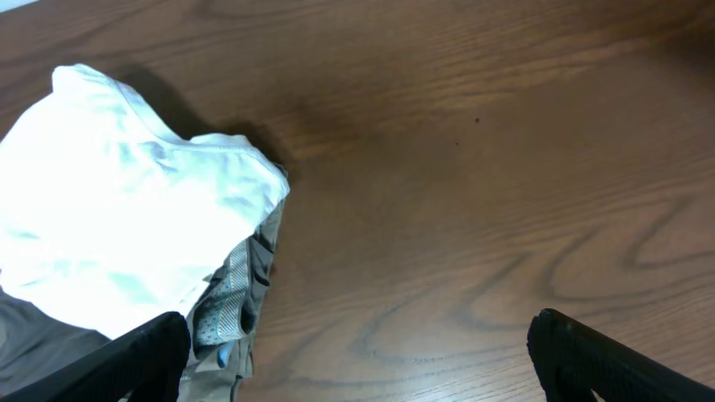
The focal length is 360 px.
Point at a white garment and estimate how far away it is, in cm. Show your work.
Pixel: (132, 202)
Endpoints: (73, 324), (164, 123)
Span in the image = √((164 − 73)² + (324 − 123)²) = 221 px
True span ≈ 19.2 cm
Distance = focal length × true span ÷ span in the image = 360 × 19.2 ÷ 221 = 31.3 cm
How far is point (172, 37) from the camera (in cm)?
47.5
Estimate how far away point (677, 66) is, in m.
0.429
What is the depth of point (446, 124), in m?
0.431
